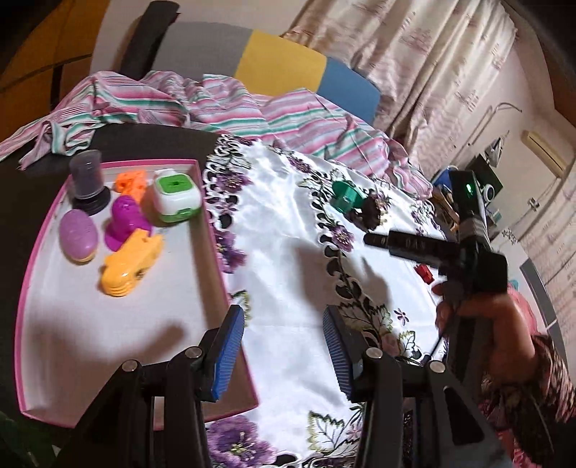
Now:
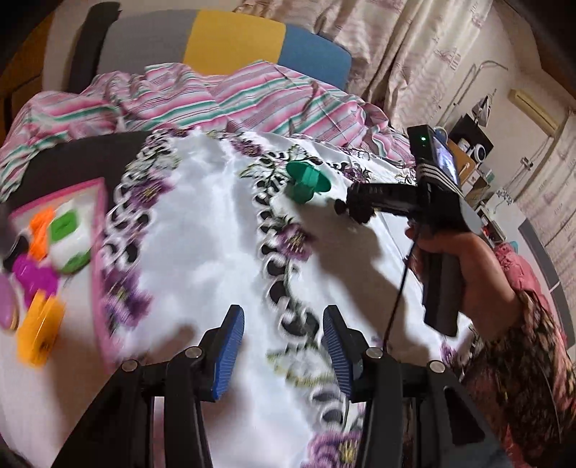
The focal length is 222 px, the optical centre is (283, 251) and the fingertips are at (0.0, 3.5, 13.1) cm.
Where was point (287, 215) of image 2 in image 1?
[335, 219]
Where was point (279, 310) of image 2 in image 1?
[335, 277]
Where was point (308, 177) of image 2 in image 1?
[349, 195]
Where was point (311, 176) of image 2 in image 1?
[351, 195]
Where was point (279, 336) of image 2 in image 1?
[335, 295]
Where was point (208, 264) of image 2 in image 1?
[284, 240]
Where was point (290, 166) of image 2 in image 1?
[336, 184]
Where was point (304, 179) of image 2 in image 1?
[346, 196]
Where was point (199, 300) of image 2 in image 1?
[281, 262]
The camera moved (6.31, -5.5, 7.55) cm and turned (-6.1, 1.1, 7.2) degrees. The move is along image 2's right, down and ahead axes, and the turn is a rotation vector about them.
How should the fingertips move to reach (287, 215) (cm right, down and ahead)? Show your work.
In image 1: (335, 219)
Lens distortion: small
With the camera's turn undone = (335, 219) rotated by (6.1, -1.1, -7.2) degrees = (326, 188)
Shift in x = 326 − 287 = 39 px
Pixels from centre = 326 − 283 = 43 px
Depth = (focal length × move right − pixels from centre × move ahead) ÷ shift = (222 × 6.31 − 43 × 7.55) ÷ 39 = (1400.82 − 324.65) ÷ 39 = 1076.17 ÷ 39 = 27.6 cm
Right of the camera = (x − centre x) × depth ÷ focal length = (287 − 283) × 27.6 ÷ 222 = 0.5 cm
Down from the camera = (y − centre y) × depth ÷ focal length = (215 − 251) × 27.6 ÷ 222 = -4.5 cm
From the fingertips = (right, down, depth) − fingertips = (0.5, -4.5, 27.6) − (0.0, 3.5, 13.1) = (0.5, -8.0, 14.5) cm
Is that point where the fingertips would close? no
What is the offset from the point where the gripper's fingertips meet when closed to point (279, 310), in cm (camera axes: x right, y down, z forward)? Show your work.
In image 1: (335, 277)
Lens distortion: small
With the camera's turn undone = (335, 277) rotated by (6.1, -1.1, -7.2) degrees = (332, 247)
Shift in y = 247 − 310 = -63 px
Pixels from centre = 247 − 251 = -4 px
Depth = (focal length × move down − pixels from centre × move ahead) ÷ shift = (222 × (-5.5) − (-4) × 7.55) ÷ (-63) = (-1221 − (-30.2)) ÷ (-63) = -1190.8 ÷ (-63) = 18.9 cm
Right of the camera = (x − centre x) × depth ÷ focal length = (279 − 283) × 18.9 ÷ 222 = -0.3 cm
Down from the camera = (y − centre y) × depth ÷ focal length = (310 − 251) × 18.9 ÷ 222 = 5.0 cm
From the fingertips = (right, down, depth) − fingertips = (-0.3, 5.0, 18.9) − (0.0, 3.5, 13.1) = (-0.3, 1.5, 5.8) cm
Is that point where the fingertips would close? no
